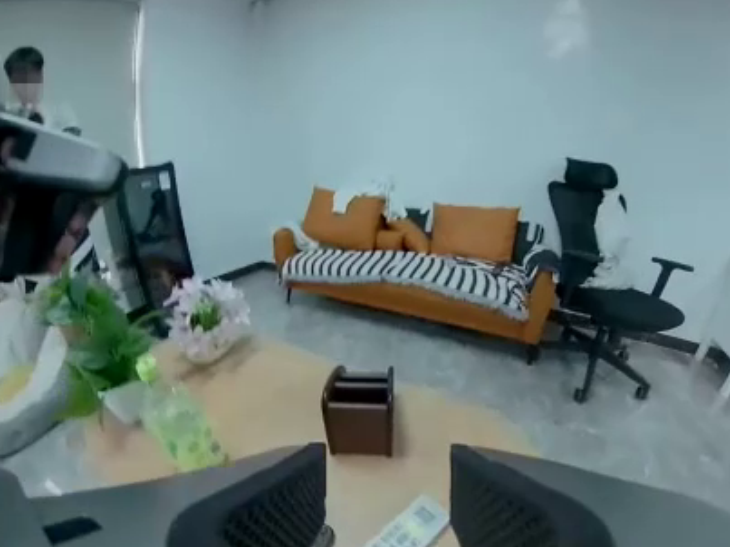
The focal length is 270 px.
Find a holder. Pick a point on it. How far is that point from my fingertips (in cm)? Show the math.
Where the fingertips would meet: at (367, 438), depth ≈ 10.7 cm
Holder: at (357, 410), depth ≈ 37.3 cm
Forward = object depth - fingertip depth = 37.3 - 10.7 = 26.6 cm
Right of the fingertips ≈ -3.1 cm
Down from the fingertips ≈ 8.9 cm
Straight-line distance = √(forward² + right² + down²) = √(26.6² + (-3.1)² + 8.9²) = 28.2 cm
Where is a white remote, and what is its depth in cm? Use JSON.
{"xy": [403, 540], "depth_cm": 29.6}
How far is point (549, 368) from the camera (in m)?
1.291
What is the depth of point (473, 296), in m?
1.257
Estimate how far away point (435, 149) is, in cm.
163.4
